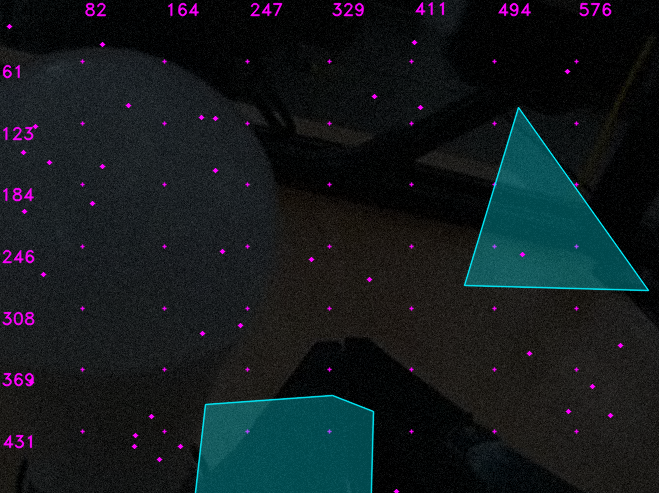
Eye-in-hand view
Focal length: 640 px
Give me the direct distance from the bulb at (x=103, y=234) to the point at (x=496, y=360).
It comes to 0.312 meters.

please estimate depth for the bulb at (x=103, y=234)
It's about 0.088 meters away.

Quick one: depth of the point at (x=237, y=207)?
Approximately 0.099 meters.

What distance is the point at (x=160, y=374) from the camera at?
I'd say 0.097 meters.

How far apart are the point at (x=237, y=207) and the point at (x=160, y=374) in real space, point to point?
0.029 meters

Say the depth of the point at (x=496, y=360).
It's 0.366 meters away.

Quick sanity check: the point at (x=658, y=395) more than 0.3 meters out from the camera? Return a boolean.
true

